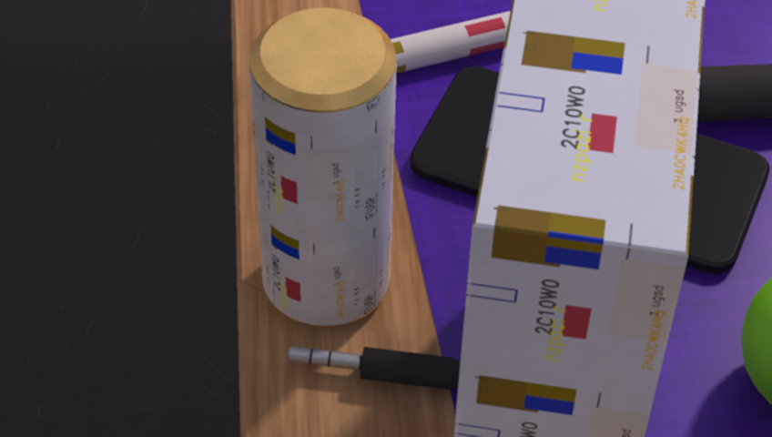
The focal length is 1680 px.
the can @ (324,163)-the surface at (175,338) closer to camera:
can @ (324,163)
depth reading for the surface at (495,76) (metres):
0.776
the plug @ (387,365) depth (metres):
0.664
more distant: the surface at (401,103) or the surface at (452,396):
surface at (401,103)
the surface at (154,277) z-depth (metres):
1.916
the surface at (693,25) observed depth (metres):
0.503
